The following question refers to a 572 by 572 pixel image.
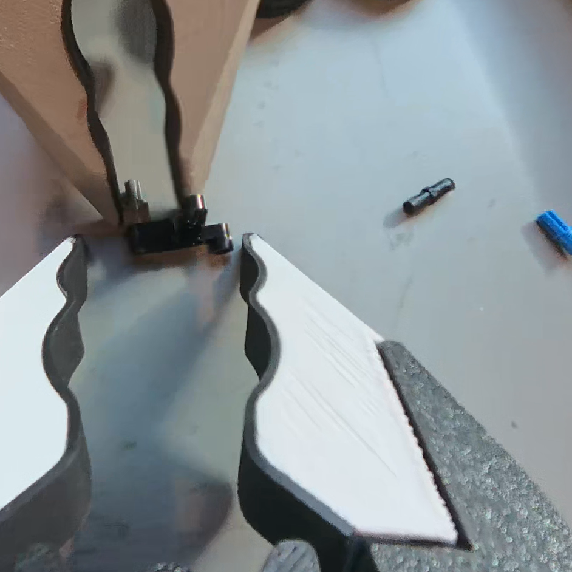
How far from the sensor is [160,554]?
0.131 meters

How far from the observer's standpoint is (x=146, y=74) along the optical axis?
0.527 ft

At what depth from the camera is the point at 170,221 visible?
146 mm

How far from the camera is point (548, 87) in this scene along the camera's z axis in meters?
0.193

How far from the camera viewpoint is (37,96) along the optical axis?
104mm

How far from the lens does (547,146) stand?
0.187 m

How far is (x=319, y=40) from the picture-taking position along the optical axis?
7.00 inches

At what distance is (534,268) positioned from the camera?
177 millimetres

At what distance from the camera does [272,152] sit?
6.50 inches
